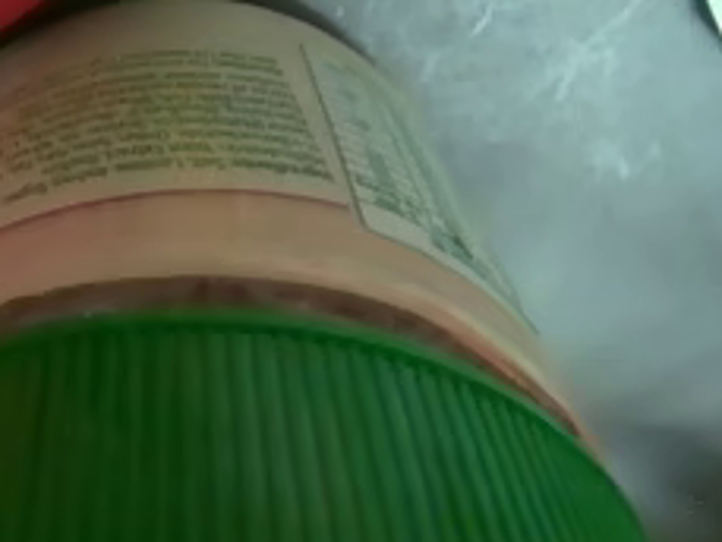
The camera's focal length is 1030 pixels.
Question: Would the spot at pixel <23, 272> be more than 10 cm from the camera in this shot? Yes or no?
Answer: No.

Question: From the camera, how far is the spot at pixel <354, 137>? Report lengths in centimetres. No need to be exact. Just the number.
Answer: 9

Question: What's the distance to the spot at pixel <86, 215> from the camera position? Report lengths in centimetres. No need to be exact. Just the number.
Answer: 7

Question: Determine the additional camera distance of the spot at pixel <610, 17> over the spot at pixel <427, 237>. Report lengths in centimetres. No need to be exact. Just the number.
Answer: 4

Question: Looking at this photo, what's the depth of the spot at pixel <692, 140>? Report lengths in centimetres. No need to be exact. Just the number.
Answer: 13

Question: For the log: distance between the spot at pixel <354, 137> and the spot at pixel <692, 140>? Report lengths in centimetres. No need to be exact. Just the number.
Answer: 6

